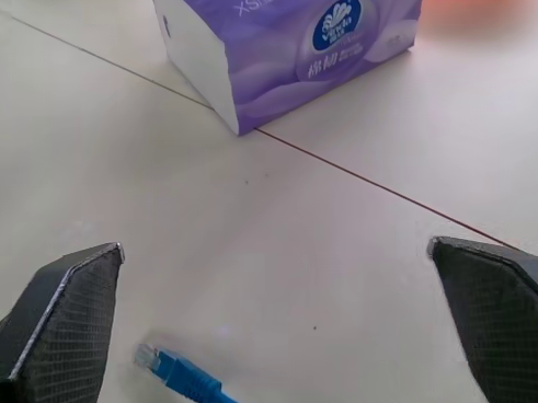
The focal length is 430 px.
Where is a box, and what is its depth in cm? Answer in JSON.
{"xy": [262, 44], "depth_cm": 20.2}
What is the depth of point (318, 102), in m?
0.25
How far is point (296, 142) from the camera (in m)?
0.23
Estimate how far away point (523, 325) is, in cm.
7.0
